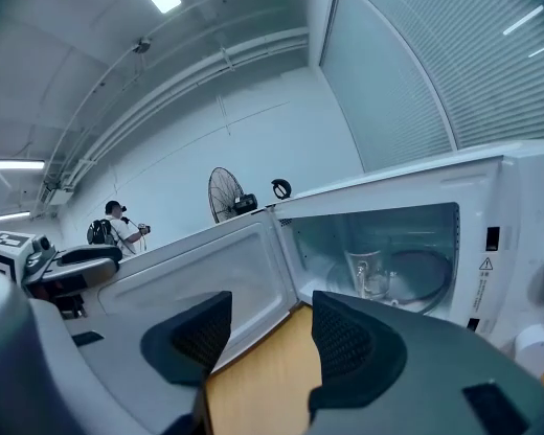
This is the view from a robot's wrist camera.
Q: Where along the depth axis is the spot at <253, 154>, counting from the camera? Give it in m. Just the number.
A: 1.85
Q: Which one is more in the foreground, the spot at <180, 203> or the spot at <173, 258>?
A: spot at <173, 258>
Q: Can you see whether the spot at <347, 130> or the spot at <233, 109> is farther from the camera?
A: spot at <233, 109>
